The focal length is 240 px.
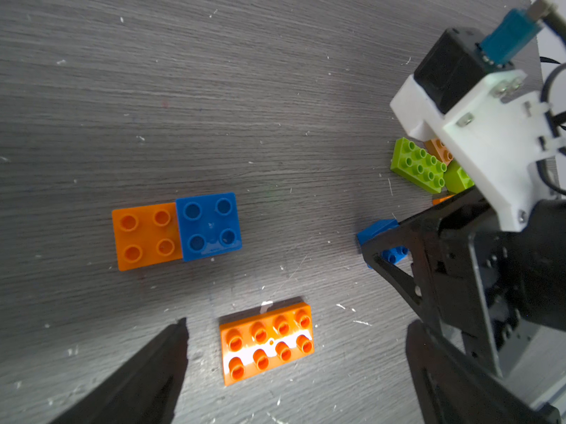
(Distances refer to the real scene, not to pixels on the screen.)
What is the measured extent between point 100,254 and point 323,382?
175 millimetres

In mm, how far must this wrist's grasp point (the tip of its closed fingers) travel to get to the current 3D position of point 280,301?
82

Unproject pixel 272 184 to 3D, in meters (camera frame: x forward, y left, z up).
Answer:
(0.181, 0.007, 0.020)

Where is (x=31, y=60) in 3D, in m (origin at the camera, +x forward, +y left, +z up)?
(0.131, 0.136, 0.077)

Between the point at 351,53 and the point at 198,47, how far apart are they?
0.458 feet

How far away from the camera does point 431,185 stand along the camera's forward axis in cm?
23.4

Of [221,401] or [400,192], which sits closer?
[221,401]

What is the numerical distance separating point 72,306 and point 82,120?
9.7cm

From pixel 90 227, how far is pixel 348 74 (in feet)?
0.746

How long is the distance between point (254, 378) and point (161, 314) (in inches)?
2.98

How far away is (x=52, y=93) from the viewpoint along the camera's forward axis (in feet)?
0.439

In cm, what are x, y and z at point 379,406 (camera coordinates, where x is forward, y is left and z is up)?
(20.5, -8.4, -15.7)

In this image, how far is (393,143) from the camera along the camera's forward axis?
234mm

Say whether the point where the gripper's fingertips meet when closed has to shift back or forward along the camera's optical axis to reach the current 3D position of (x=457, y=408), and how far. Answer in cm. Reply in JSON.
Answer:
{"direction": "back", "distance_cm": 2.6}

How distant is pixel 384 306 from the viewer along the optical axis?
21.5 centimetres

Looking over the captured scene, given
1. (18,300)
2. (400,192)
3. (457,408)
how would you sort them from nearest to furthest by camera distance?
(457,408) → (18,300) → (400,192)

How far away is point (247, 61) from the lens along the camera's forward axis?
0.587 feet

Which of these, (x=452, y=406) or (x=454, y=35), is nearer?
(x=452, y=406)

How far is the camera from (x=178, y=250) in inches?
5.62

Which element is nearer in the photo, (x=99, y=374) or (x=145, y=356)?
(x=145, y=356)

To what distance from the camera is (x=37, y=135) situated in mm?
130

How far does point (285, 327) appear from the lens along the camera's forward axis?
0.167 meters

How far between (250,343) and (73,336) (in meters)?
0.096

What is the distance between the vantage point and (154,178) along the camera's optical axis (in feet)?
0.494

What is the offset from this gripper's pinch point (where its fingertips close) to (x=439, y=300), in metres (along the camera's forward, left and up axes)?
(0.018, -0.073, 0.007)

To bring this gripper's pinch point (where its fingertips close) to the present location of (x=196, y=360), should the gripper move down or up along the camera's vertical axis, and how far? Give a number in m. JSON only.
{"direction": "down", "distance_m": 0.040}

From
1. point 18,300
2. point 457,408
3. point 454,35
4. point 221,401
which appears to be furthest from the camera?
point 221,401
